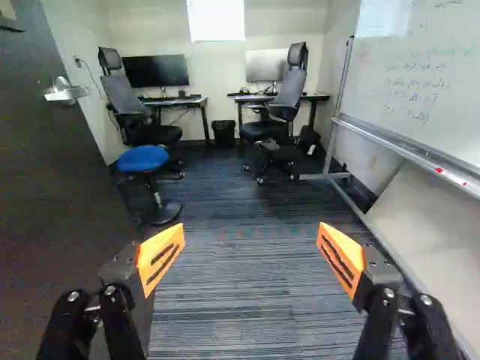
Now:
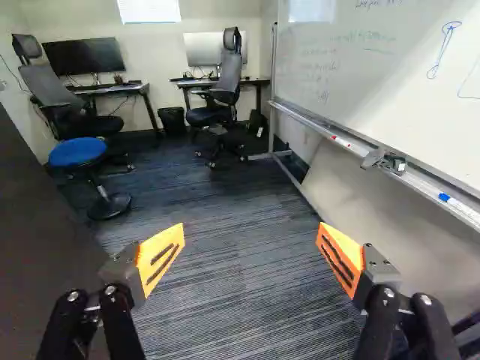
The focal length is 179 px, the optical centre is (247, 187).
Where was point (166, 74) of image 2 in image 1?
[225, 89]
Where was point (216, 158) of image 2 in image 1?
[264, 174]
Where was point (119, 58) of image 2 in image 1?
[185, 74]
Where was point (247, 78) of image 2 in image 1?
[304, 94]
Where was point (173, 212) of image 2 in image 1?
[219, 227]
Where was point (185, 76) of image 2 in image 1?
[242, 91]
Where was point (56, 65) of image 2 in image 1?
[131, 78]
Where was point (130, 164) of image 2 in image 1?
[182, 172]
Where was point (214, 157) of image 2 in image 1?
[263, 172]
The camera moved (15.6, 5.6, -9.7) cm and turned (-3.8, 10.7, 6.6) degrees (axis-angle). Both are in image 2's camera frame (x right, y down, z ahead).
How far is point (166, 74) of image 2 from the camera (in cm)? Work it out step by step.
Same point in image 1: (225, 89)
Lens distortion: small
With the camera's turn undone = (225, 89) rotated by (3.8, -10.7, -6.6) degrees = (175, 73)
Parallax in x = 175 - 166 = 9 px, too small to triangulate
Depth by eye ≈ 251.8 cm
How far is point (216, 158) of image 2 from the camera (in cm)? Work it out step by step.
Same point in image 1: (264, 174)
Lens distortion: small
With the camera's turn undone = (264, 174) rotated by (3.8, -10.7, -6.6) degrees = (228, 162)
Parallax in x = 228 - 216 = 12 px
Pixels from centre = 228 - 247 = -19 px
Depth = (focal length * move right - pixels from centre * move ahead) / parallax = (179 * 15.6 - (-19) * (-9.7)) / 12 = (2792.4 - 184.3) / 12 = 2608.1 / 12 = 217.3 cm
